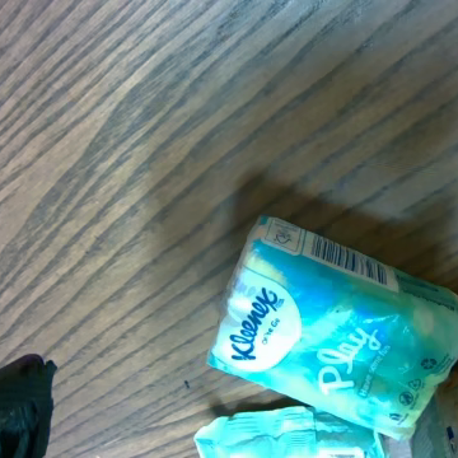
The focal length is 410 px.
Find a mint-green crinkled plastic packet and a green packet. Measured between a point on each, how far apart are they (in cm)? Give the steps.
Mint-green crinkled plastic packet: at (342, 332), depth ≈ 12.4 cm
Green packet: at (294, 431), depth ≈ 17.2 cm
Difference across the image ≈ 5.5 cm
Depth difference = 17.2 - 12.4 = 4.8 cm
Distance = sqrt(difference across the image^2 + depth difference^2) = sqrt(5.5^2 + 4.8^2) = 7.3 cm
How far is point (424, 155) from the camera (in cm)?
13.1
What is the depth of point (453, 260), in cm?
14.2
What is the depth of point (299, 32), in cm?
12.3
